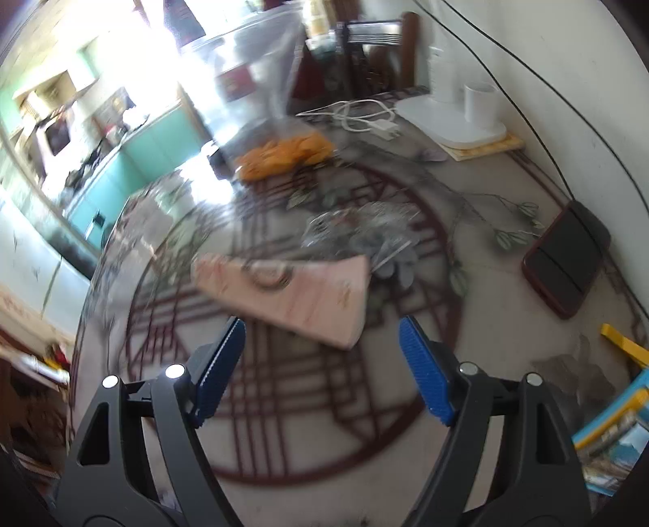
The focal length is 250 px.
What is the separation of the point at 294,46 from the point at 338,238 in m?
0.26

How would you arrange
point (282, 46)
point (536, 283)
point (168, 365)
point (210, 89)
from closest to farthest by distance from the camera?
point (536, 283), point (168, 365), point (282, 46), point (210, 89)

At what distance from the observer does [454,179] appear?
0.27 metres

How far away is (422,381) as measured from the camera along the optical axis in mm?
81

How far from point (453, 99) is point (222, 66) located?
39.3 cm

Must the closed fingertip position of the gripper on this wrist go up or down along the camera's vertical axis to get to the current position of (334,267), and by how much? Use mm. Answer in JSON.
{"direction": "up", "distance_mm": 26}

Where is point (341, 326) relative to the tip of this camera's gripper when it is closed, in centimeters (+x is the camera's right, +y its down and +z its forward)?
(1.2, 1.5, 4.5)

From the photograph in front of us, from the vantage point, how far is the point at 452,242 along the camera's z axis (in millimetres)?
218

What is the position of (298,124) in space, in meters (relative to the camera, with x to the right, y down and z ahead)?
(-0.035, -0.183, 0.317)

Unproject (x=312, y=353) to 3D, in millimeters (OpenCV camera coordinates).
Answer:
(-9, 81, 192)

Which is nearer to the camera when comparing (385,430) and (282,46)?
(385,430)

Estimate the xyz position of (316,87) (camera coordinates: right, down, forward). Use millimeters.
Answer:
(-25, -635, 798)

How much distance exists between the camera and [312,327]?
0.18 metres

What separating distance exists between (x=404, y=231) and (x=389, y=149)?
162 millimetres

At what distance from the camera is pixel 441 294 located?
192 millimetres

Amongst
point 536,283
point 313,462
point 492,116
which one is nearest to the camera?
point 313,462

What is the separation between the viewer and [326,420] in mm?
156

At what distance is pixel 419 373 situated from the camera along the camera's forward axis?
8.6 centimetres

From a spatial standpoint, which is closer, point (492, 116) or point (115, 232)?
point (492, 116)

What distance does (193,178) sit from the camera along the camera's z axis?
0.47 meters

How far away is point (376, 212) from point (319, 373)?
175 mm

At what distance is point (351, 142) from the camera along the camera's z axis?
37.1 centimetres

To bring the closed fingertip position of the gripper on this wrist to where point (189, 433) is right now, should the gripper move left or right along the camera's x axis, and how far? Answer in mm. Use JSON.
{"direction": "left", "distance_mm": 36}

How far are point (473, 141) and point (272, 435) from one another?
1.353 ft

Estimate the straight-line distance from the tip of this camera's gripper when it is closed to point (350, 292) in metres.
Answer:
0.06

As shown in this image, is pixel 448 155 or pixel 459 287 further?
pixel 448 155

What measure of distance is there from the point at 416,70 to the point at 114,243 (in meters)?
0.83
